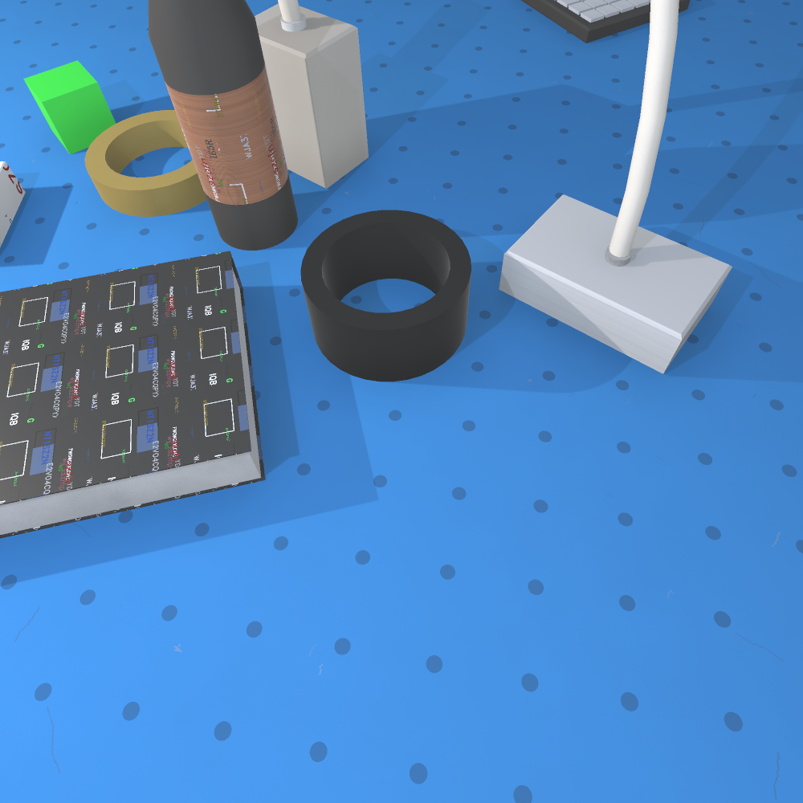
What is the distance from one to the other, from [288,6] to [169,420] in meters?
0.286

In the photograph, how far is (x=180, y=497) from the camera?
1.070ft

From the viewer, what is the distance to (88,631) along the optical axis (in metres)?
0.289

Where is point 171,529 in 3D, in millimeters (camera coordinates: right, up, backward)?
(-122, -68, -317)

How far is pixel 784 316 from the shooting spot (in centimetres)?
38.6

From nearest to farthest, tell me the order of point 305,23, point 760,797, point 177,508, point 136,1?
point 760,797, point 177,508, point 305,23, point 136,1

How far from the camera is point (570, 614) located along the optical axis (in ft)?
0.940

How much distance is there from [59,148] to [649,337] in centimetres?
50.3

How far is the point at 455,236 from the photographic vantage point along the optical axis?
367 mm

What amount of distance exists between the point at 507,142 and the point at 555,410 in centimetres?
26.8

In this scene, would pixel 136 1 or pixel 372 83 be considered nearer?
pixel 372 83

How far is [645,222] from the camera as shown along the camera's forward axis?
1.446ft

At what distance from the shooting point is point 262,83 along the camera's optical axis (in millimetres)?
358

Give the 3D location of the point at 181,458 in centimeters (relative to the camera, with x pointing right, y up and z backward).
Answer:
(-11.1, -2.9, -30.3)

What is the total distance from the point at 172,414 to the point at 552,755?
242mm

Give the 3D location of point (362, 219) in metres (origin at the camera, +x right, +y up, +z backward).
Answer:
(-0.025, 0.115, -0.379)

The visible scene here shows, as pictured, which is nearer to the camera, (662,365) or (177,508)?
(177,508)

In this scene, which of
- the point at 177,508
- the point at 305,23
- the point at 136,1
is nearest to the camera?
the point at 177,508

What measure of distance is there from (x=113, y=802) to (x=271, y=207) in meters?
0.344

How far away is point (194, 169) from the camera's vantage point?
0.454 metres

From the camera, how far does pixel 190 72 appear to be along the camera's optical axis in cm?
33.1

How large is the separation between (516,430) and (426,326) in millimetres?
79

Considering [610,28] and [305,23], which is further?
[610,28]
